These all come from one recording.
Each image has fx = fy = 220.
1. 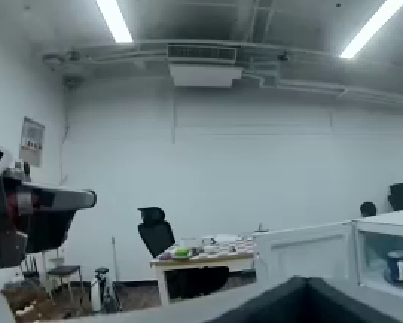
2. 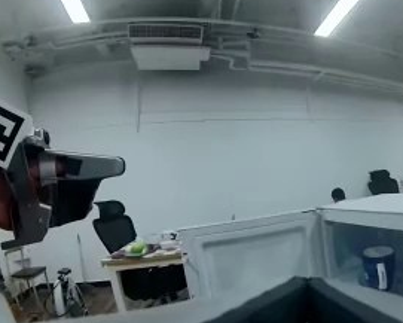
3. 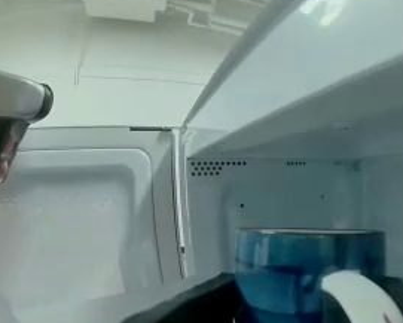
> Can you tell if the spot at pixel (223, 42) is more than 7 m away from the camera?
No.
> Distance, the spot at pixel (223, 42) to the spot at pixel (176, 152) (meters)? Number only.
3.51
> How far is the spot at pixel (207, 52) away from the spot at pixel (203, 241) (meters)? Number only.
3.40
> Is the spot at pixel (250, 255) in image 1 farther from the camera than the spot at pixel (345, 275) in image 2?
Yes.
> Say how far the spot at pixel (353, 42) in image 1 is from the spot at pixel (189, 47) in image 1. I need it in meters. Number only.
2.08
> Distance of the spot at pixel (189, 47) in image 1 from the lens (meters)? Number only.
2.96
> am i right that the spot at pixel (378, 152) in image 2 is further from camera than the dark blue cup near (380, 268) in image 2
Yes.
